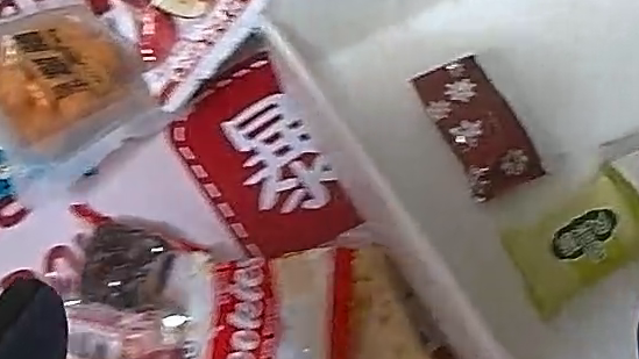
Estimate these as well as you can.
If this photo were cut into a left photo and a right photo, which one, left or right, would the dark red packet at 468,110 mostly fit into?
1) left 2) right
2)
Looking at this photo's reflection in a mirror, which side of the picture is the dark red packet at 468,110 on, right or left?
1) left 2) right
1)
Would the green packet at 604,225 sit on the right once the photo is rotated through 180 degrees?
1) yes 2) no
2)
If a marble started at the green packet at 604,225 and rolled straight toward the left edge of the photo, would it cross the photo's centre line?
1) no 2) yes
2)
